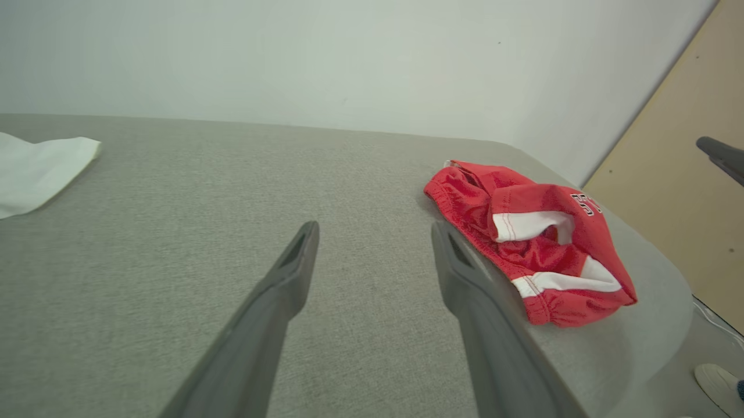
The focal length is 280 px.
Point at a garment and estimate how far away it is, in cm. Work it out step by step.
Position in the image: (522, 256)
Edge pixels: (483, 165), (607, 316)
Size in the image = √((607 - 483)² + (316 - 165)²) = 195 px
Physical size ≈ 18.9 cm
Depth = focal length · physical size / size in the image = 280 · 18.9 / 195 = 27.1 cm
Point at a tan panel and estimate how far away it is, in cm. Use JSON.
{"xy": [669, 202], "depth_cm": 104.3}
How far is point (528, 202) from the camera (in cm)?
28.1
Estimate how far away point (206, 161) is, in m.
0.307
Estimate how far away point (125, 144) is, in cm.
30.2
